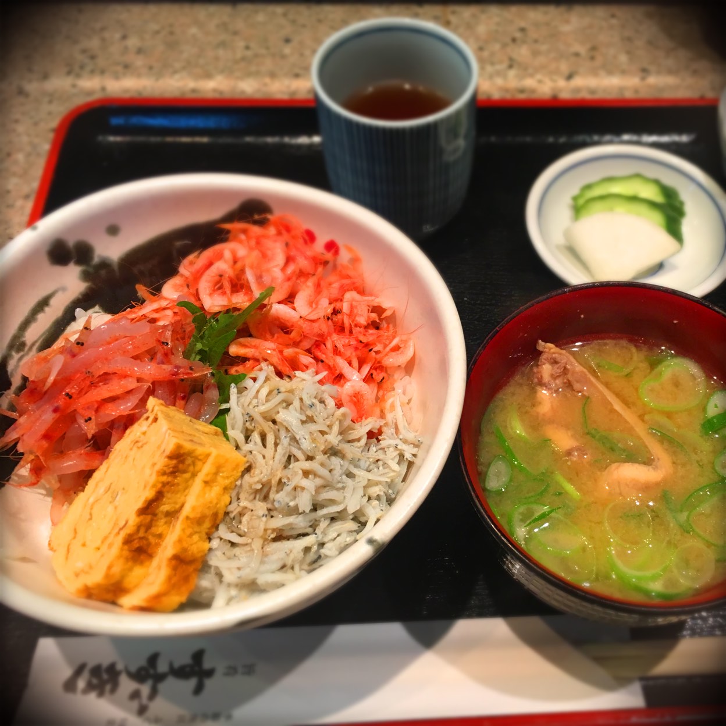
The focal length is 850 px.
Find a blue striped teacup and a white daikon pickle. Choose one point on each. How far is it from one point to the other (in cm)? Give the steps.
Blue striped teacup: at (408, 146), depth ≈ 31.3 cm
White daikon pickle: at (619, 245), depth ≈ 33.3 cm
Gap in the image plane ≈ 9.1 cm
Depth gap = 33.3 - 31.3 = 2.0 cm
Distance = √(gap in the image plane² + depth gap²) = √(9.1² + 2.0²) = 9.3 cm
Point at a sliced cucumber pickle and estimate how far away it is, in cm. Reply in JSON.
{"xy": [633, 189], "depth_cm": 35.7}
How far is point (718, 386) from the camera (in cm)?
29.0
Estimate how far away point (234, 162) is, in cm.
37.7
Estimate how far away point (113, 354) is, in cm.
27.2
